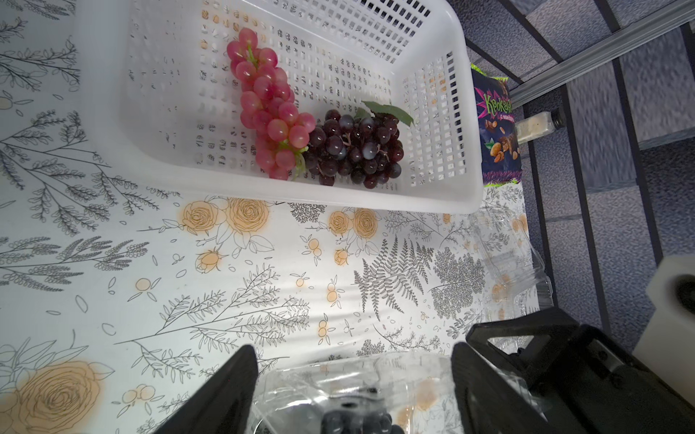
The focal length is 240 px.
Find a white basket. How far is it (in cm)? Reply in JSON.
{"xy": [300, 195], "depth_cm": 16.8}
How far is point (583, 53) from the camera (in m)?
0.549
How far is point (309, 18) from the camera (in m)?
0.296
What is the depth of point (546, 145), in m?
0.626
